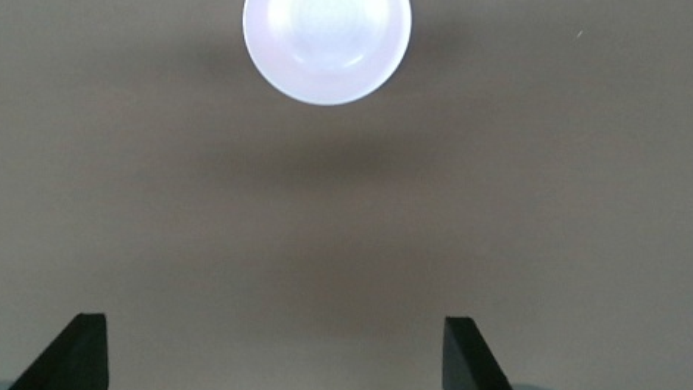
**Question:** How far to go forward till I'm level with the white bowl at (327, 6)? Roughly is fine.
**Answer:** The white bowl at (327, 6): 29 centimeters.

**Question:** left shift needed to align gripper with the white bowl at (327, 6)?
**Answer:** no

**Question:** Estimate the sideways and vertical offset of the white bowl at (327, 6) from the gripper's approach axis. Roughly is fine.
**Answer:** It's 2 centimeters to the right and 12 centimeters up.

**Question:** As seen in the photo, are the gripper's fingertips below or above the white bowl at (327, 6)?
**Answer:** In the photo, the gripper's fingertips are below the white bowl at (327, 6).

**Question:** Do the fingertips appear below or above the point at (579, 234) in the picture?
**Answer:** The fingertips appear below the point at (579, 234) in the picture.

